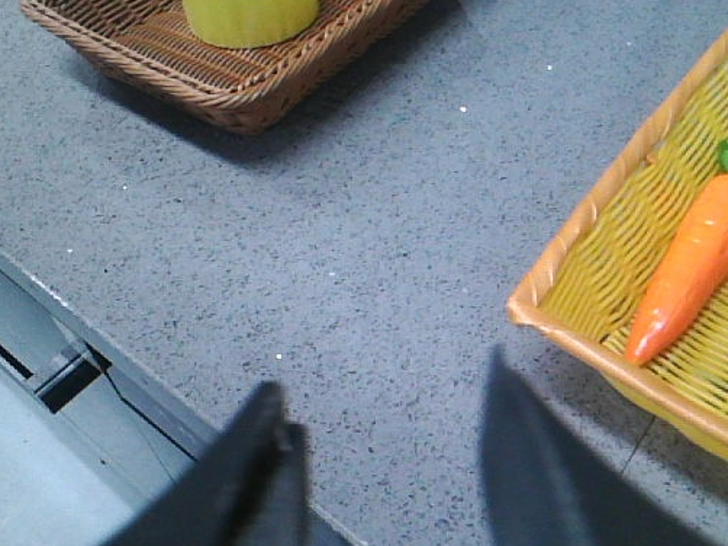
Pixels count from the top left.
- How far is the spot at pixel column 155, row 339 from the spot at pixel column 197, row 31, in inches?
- Just about 11.0 in.
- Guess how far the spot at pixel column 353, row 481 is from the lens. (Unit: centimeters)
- 35.1 cm or so.
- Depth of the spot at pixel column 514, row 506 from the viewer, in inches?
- Roughly 3.9 in.
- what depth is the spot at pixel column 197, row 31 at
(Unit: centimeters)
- The spot at pixel column 197, row 31 sits about 56.8 cm away.
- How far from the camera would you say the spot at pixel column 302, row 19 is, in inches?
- I'd estimate 22.2 in.
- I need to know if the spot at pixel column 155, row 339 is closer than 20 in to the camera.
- Yes.
